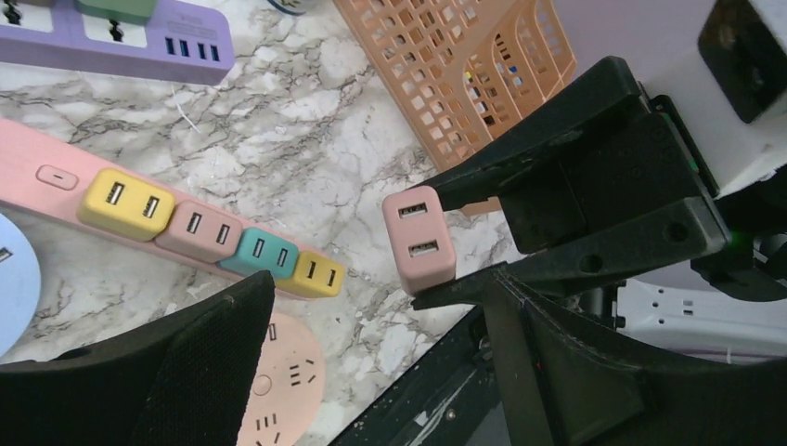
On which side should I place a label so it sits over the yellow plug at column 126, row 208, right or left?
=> left
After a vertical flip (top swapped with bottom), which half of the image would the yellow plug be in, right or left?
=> left
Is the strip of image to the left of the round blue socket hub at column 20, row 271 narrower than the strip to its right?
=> yes
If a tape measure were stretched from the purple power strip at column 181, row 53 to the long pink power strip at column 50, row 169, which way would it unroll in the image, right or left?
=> left
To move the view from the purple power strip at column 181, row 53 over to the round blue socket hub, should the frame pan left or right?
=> left
